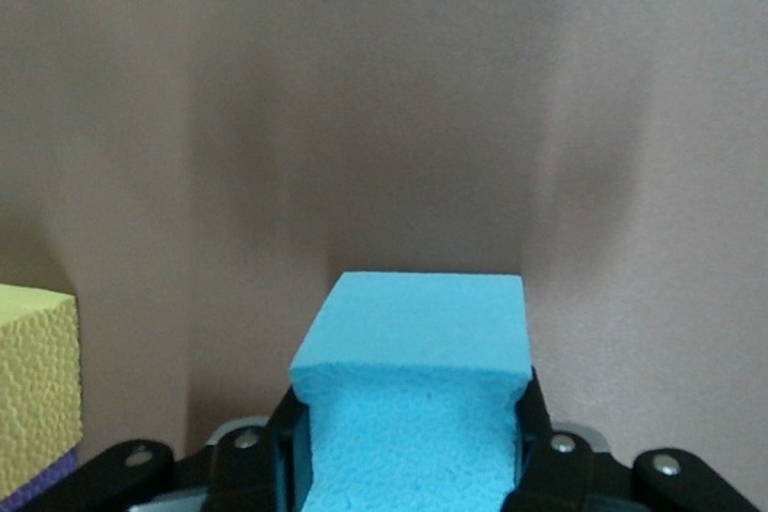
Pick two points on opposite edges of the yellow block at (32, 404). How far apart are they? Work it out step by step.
Physical size ≈ 6.4 cm
Opposite edges: (32, 289), (32, 477)
Size in pixels = 477 − 289 = 188 px
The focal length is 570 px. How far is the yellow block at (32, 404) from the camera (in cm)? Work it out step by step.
Depth = focal length × physical size ÷ size in pixels = 570 × 6.4 ÷ 188 = 19.4 cm
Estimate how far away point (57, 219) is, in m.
0.200
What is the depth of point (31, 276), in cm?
20.5
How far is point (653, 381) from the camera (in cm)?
18.7
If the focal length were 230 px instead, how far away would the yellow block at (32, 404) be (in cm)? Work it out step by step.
Depth = focal length × physical size ÷ size in pixels = 230 × 6.4 ÷ 188 = 7.8 cm
